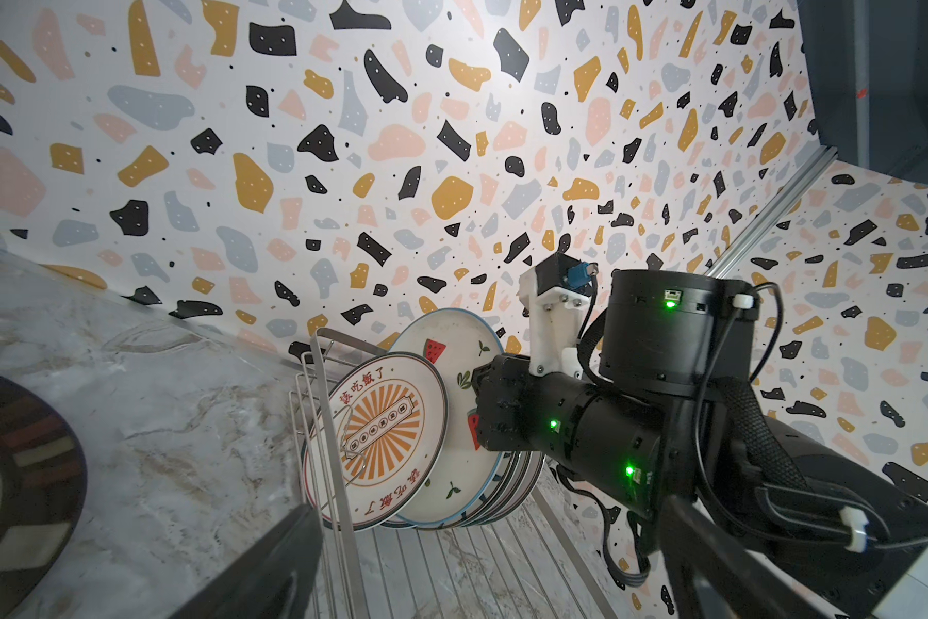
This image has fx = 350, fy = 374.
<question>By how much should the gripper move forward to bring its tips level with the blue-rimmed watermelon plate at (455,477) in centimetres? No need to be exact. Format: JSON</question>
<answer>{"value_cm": 18}</answer>
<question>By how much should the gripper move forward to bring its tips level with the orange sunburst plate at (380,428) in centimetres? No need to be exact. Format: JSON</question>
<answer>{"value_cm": 24}</answer>
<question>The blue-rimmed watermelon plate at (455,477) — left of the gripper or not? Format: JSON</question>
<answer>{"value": true}</answer>
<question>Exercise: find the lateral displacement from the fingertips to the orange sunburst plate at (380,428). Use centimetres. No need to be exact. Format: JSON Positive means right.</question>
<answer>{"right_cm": -12}</answer>
